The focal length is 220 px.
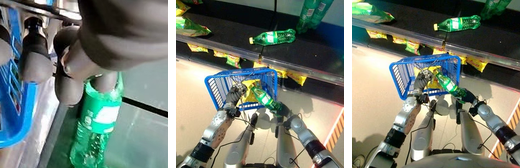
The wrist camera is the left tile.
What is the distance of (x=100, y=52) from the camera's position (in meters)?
0.078

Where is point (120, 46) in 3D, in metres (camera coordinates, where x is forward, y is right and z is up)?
(0.072, 0.010, 0.011)

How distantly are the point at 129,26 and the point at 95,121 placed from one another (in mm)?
314

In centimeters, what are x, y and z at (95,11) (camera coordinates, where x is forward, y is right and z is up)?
(6.6, 0.3, 2.0)

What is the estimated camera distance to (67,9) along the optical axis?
0.378 ft

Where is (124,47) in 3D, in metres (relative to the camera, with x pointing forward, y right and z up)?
(0.072, 0.012, 0.011)

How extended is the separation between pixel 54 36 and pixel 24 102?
0.357 ft

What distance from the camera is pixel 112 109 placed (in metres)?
0.368

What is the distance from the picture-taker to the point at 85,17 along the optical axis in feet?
0.235

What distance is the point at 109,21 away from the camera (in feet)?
0.213

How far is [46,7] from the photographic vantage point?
112 mm

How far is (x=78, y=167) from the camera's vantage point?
1.384 ft

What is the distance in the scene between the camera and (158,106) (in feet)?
1.723

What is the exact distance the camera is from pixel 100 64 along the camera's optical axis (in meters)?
0.085
